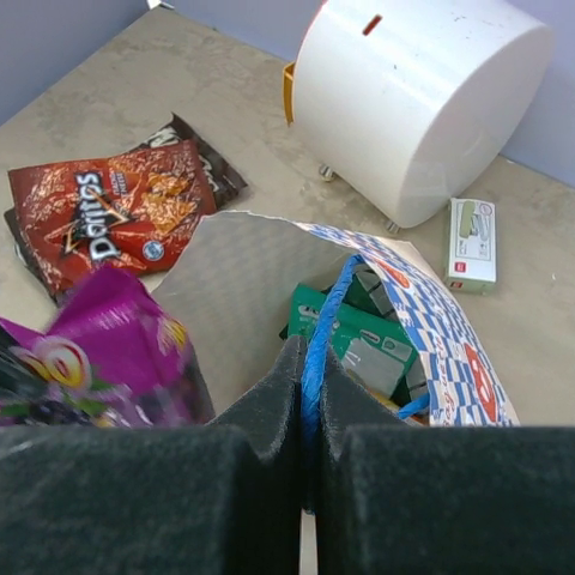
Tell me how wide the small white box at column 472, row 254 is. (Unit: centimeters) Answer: 5.7 centimeters
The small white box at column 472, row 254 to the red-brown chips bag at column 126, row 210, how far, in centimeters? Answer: 42.9 centimeters
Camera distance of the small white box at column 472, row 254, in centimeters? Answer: 55.4 centimeters
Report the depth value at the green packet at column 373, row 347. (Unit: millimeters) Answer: 462 millimeters
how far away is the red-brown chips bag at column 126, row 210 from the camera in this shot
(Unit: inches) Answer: 23.3 inches
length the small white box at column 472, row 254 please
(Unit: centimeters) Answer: 11.7 centimeters
